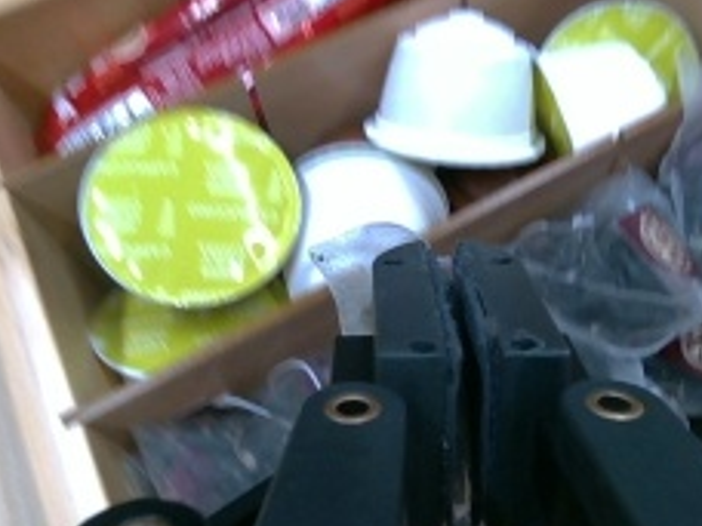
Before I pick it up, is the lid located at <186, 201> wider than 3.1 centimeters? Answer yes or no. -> Yes.
